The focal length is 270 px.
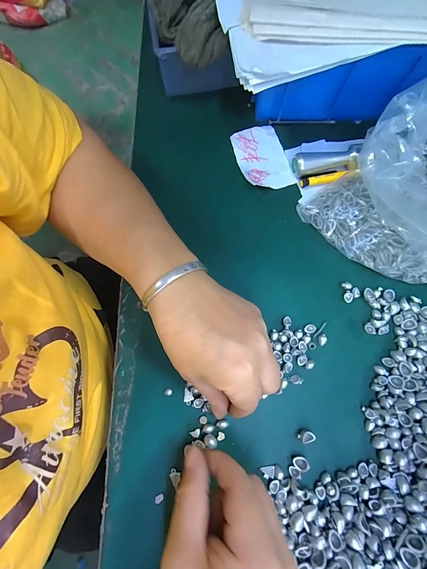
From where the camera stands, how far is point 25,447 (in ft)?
0.562

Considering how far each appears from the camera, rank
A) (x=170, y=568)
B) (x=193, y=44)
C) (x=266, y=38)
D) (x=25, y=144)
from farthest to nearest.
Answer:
(x=193, y=44) → (x=266, y=38) → (x=25, y=144) → (x=170, y=568)

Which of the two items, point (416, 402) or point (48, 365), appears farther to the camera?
point (416, 402)

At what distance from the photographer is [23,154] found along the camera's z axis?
173 mm

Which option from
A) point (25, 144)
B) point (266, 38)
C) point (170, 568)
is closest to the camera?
point (170, 568)

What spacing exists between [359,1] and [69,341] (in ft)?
1.061

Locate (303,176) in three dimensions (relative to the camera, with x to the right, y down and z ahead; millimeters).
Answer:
(91, -110, 278)

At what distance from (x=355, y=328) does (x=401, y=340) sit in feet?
0.129

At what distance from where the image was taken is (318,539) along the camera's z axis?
201 millimetres

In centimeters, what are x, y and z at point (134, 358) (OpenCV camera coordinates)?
(-7.0, 6.6, 24.3)

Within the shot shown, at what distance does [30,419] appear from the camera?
172 mm

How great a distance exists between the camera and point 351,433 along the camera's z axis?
0.231 m

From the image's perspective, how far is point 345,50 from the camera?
19.9 centimetres

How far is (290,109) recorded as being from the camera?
0.917ft

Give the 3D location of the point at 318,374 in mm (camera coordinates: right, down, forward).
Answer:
(93, 80, 241)

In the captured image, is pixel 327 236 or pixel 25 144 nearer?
pixel 25 144

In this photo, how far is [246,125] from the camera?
0.966 feet

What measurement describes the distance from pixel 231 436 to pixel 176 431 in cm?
4.6

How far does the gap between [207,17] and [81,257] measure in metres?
0.334

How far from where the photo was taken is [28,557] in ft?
0.550

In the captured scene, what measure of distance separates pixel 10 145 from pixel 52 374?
14.2 centimetres

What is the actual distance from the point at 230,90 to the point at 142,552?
44.4 centimetres

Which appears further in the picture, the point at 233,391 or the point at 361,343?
the point at 361,343
